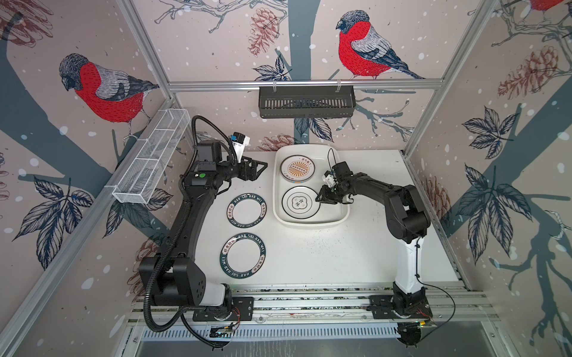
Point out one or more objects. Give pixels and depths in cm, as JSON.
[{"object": "orange sunburst plate", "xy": [295, 168], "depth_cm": 113.3}, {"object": "horizontal aluminium frame bar", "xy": [268, 83], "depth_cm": 93.8}, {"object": "black hanging wire basket", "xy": [274, 101], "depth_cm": 95.6}]
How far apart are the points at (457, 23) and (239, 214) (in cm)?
113.9
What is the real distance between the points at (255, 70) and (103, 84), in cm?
52.3
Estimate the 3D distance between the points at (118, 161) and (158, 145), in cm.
15.4
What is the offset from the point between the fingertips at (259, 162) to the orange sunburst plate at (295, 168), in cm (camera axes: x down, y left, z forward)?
1.7, -13.4, 34.9
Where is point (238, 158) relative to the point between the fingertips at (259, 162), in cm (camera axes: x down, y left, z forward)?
-1.0, 5.3, -8.4
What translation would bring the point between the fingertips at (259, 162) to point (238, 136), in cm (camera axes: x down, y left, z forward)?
-7.5, 4.6, -11.0
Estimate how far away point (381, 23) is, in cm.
80.1
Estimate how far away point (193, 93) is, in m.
1.001
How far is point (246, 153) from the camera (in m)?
1.258
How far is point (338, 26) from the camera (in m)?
0.813
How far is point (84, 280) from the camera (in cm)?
59.5
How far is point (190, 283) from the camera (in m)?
0.415
